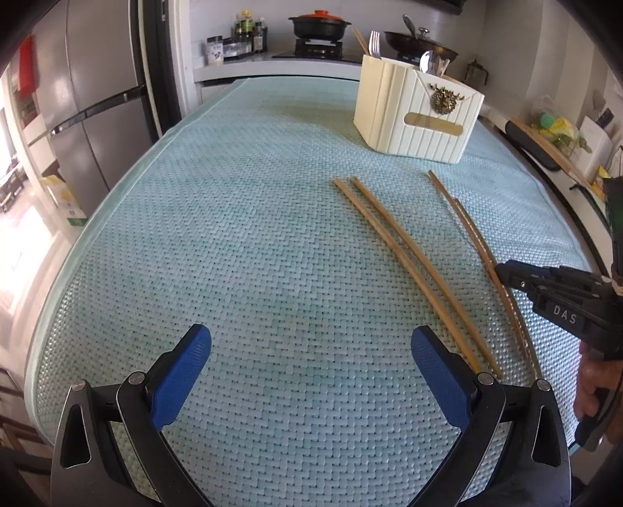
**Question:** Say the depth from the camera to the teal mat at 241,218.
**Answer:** Approx. 7.9 inches

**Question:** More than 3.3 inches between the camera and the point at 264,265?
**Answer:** Yes

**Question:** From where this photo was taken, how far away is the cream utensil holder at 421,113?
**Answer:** Approx. 9.2 inches

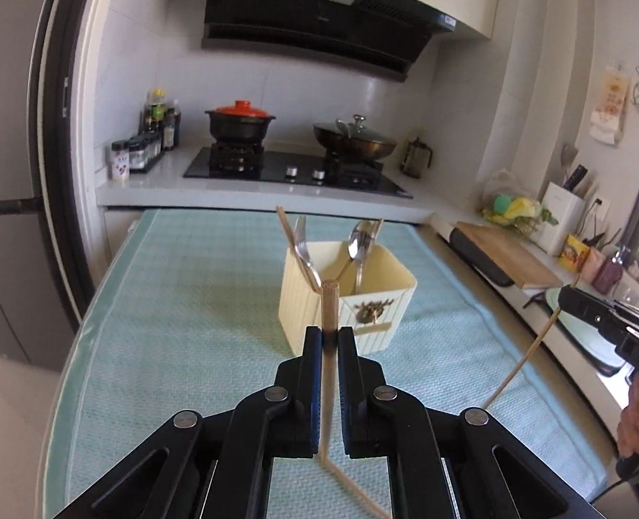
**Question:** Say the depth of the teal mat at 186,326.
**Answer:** Approx. 15.5 inches

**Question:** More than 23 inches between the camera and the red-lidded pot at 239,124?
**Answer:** Yes

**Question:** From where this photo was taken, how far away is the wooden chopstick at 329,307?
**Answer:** Approx. 5.2 inches

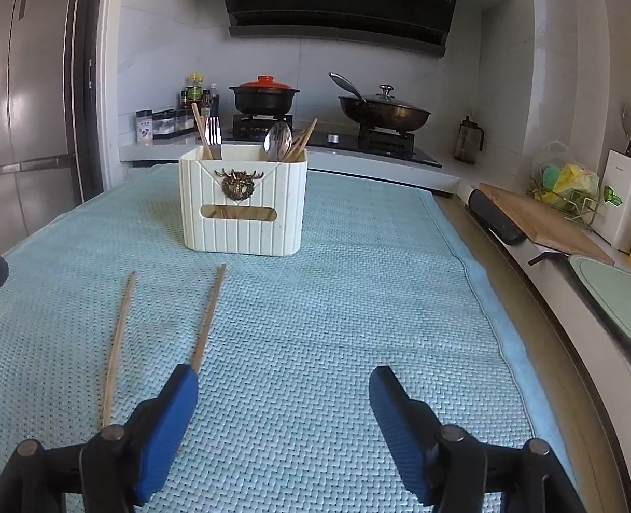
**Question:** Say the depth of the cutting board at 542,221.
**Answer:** Approx. 18.9 inches

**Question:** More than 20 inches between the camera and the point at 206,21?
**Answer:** Yes

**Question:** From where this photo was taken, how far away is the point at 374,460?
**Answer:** Approx. 7.1 inches

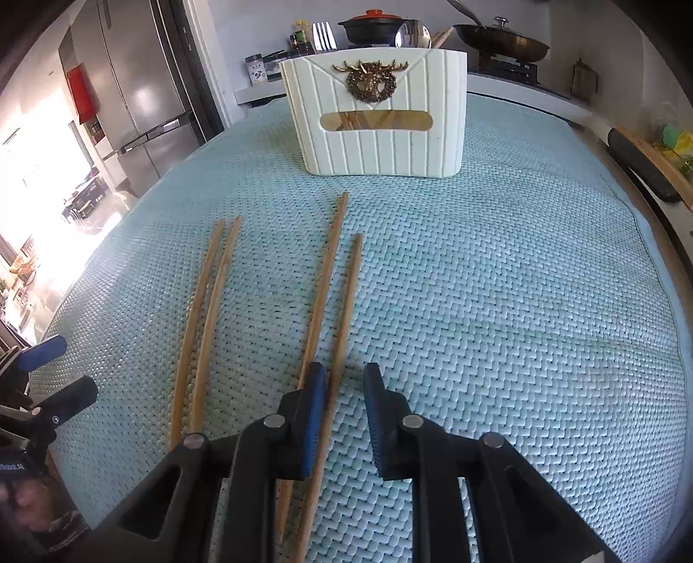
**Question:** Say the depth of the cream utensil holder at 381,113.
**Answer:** Approx. 6.9 inches

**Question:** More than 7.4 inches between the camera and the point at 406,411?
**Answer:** No

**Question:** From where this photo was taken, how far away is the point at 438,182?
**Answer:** Approx. 8.5 inches

